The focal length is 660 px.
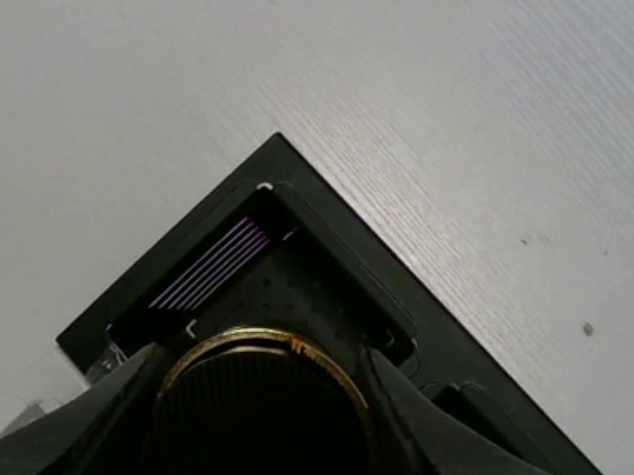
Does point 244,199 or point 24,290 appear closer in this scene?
point 244,199

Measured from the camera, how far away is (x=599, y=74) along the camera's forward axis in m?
0.360

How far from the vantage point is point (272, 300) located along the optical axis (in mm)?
327

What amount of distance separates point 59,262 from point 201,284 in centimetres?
13.5

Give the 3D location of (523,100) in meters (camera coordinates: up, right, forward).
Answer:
(0.073, 0.110, 0.360)

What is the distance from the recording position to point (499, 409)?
0.210 m

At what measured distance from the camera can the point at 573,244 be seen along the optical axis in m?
0.347

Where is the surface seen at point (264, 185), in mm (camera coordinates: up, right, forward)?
(17, -18, 225)

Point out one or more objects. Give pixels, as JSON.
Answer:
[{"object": "box", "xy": [257, 240]}]

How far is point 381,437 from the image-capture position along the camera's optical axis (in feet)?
0.356

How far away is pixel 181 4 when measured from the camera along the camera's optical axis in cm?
37.7

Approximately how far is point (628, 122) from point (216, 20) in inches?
9.06

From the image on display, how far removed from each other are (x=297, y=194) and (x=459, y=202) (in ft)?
0.503

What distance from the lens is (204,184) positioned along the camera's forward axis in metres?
0.361

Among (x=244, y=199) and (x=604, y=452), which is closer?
(x=244, y=199)

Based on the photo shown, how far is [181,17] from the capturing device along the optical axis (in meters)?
0.376

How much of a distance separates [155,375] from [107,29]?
0.994 feet

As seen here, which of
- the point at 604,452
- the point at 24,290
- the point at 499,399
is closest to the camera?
the point at 499,399
